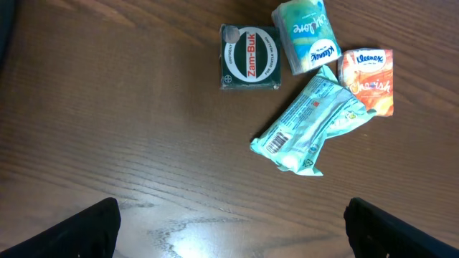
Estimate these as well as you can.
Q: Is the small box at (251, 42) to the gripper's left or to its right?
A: Right
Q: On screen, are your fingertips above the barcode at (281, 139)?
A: No
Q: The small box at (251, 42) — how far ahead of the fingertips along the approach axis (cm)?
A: 18.2 cm
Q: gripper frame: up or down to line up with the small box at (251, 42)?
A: Up
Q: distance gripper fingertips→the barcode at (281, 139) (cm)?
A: 16.0 cm
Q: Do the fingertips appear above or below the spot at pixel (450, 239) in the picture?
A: Above
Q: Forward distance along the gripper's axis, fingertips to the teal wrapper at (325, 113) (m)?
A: 0.153 m
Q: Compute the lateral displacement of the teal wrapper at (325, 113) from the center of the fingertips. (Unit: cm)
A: Right: 9.8 cm
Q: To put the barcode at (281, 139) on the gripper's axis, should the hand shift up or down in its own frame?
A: Down
